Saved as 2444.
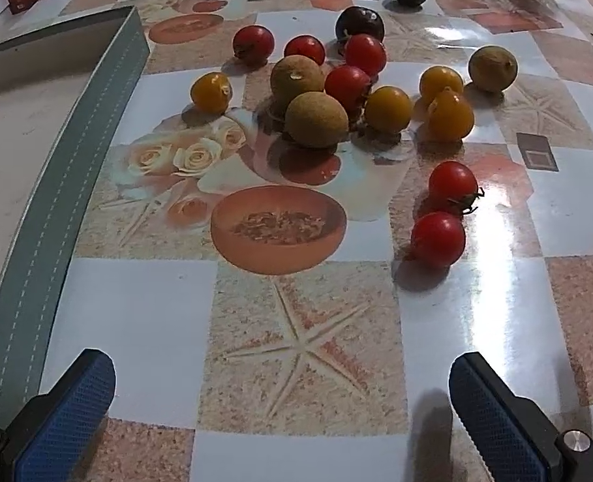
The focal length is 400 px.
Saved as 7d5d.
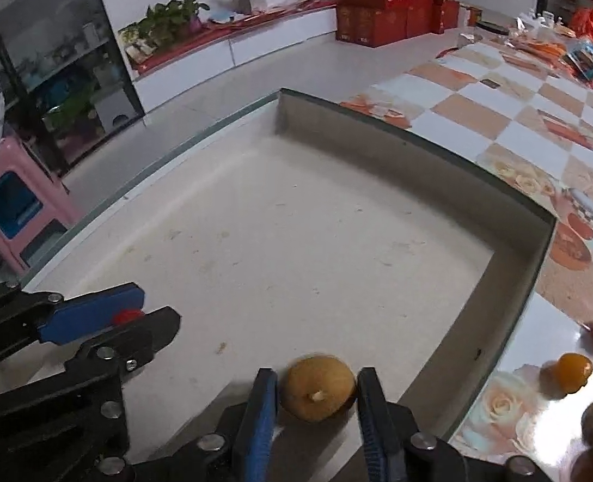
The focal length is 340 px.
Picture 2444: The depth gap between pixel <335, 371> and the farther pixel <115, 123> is 5.2 cm.
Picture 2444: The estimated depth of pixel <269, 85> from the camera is 19.5 cm.
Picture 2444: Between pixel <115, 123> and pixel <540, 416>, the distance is 19.8 cm.
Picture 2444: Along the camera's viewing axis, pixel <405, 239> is 14.9 cm out.
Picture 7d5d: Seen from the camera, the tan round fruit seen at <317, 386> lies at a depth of 9.9 cm.
